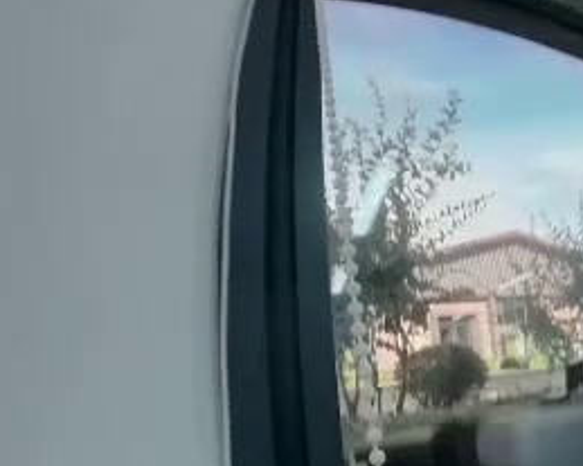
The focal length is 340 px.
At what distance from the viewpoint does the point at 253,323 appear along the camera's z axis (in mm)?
243

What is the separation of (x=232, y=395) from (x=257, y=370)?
0.081 feet

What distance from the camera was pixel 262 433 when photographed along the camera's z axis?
21.1 cm

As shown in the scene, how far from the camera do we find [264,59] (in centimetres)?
35.1

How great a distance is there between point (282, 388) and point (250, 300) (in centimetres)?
8.1

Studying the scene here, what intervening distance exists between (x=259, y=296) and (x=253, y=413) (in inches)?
3.35

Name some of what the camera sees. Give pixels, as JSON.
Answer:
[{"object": "bead chain", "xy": [363, 345]}]

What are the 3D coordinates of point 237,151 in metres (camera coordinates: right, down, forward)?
(-0.046, -0.068, 0.301)

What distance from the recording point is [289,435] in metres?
0.246

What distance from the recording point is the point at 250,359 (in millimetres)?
232

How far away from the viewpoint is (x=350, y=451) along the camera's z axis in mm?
239

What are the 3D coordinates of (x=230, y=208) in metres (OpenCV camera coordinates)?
(-0.048, -0.020, 0.279)

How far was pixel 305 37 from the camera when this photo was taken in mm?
431

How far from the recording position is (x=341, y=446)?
0.786 ft
